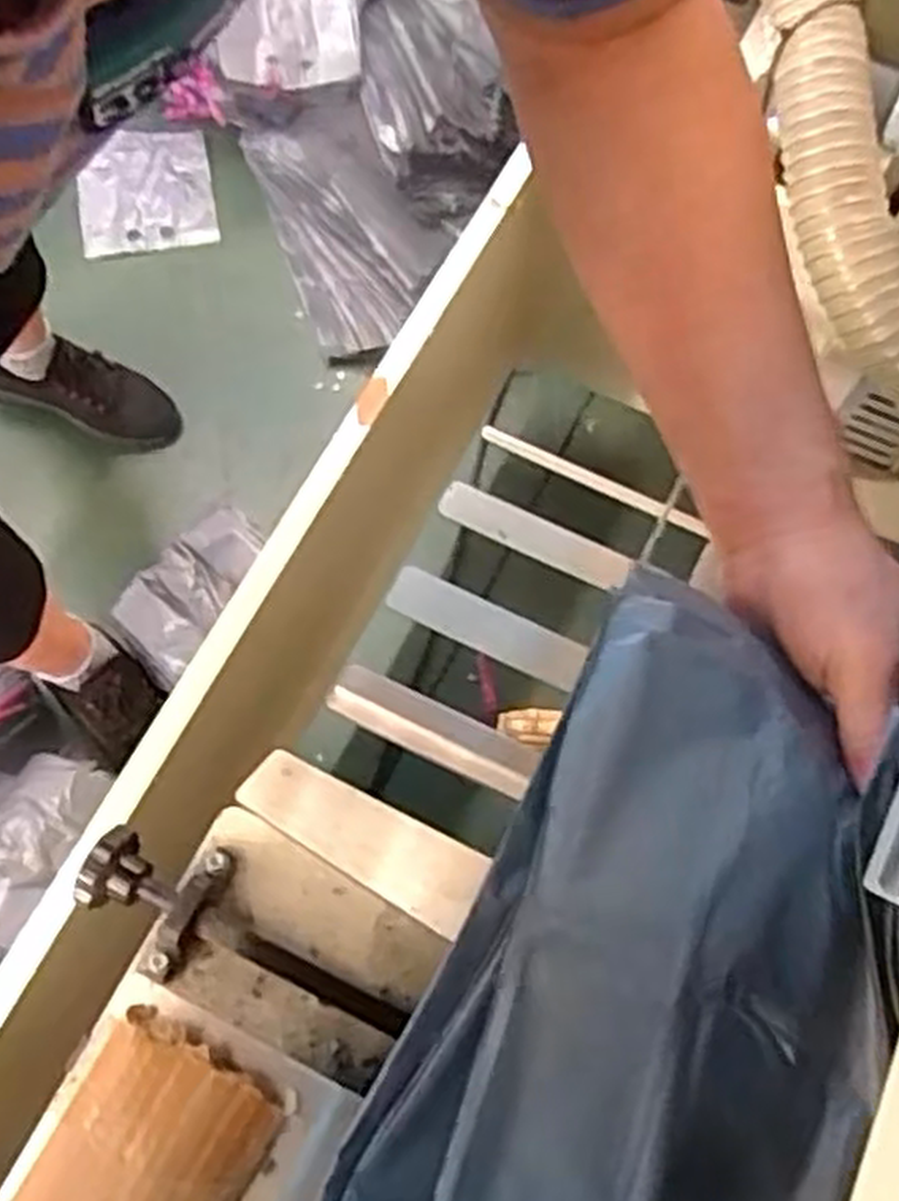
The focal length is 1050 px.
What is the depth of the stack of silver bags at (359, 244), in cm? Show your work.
Endpoints: (251, 97), (354, 365)
Actual span: about 36.6 cm
Apparent span = sqrt((354 - 251)^2 + (365 - 97)^2) = 287 px
Depth = focal length * actual span / apparent span = 1050 * 36.6 / 287 = 133.9 cm
